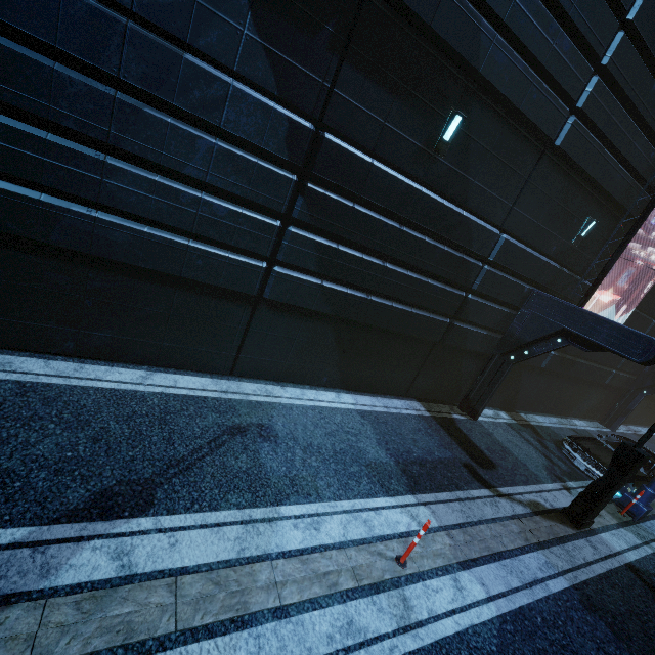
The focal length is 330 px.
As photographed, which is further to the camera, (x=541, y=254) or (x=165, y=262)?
(x=541, y=254)

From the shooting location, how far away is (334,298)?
26.6ft

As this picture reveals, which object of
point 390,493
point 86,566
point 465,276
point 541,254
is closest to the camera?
point 86,566

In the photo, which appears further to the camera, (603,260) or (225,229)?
(603,260)

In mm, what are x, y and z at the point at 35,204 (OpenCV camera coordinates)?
(-4663, -1968, 5227)

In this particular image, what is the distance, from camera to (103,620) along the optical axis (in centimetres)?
342

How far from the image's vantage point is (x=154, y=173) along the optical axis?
224 inches

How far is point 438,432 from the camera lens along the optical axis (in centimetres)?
1000

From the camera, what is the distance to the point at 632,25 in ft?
25.3

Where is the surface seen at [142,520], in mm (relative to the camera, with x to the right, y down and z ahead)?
(-2518, 2630, 4465)

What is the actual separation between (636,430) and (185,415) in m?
26.2

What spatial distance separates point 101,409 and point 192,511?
258 centimetres

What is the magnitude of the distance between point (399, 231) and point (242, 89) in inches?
171

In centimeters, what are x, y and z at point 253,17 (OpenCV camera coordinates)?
(-121, -504, 533)

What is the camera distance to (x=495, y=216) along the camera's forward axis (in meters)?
9.09

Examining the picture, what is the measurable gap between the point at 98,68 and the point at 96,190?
1.73 m

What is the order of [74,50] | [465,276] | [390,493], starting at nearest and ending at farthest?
[74,50], [390,493], [465,276]

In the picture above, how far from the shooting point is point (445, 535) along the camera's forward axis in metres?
6.34

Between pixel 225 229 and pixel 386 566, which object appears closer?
pixel 386 566

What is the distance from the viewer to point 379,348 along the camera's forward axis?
976cm

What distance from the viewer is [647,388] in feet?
55.7

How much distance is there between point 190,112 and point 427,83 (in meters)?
4.79

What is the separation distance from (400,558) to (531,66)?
10476 mm
